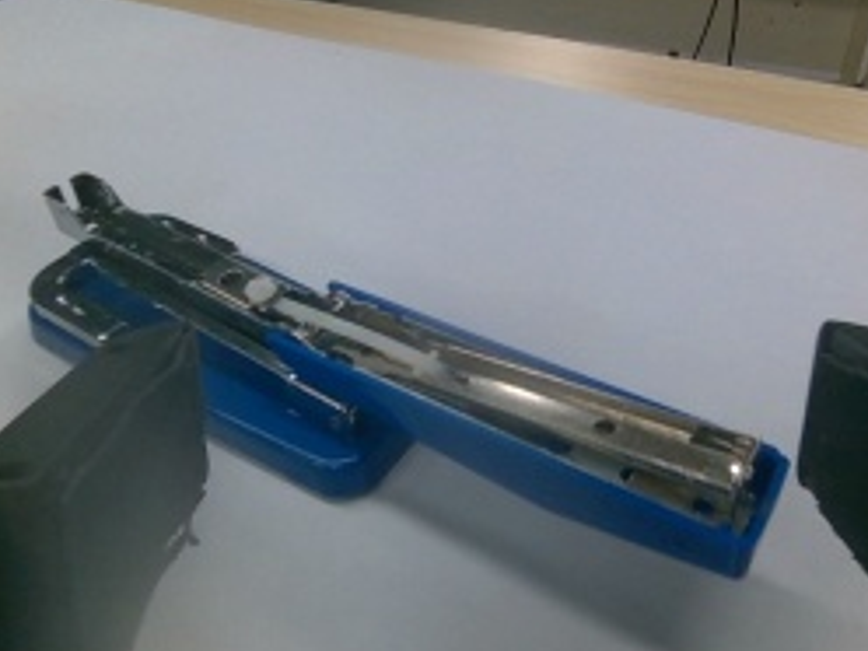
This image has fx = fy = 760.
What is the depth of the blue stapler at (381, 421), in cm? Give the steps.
Physical span ≈ 4.5 cm
Opposite edges: (353, 495), (423, 316)
Span in pixels = √((423 − 353)² + (495 − 316)²) = 192 px
Distance from the camera = focal length × physical span ÷ span in pixels = 760 × 4.5 ÷ 192 = 17.8 cm
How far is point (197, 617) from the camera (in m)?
0.162
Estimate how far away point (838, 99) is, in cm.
36.4
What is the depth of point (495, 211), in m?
0.271
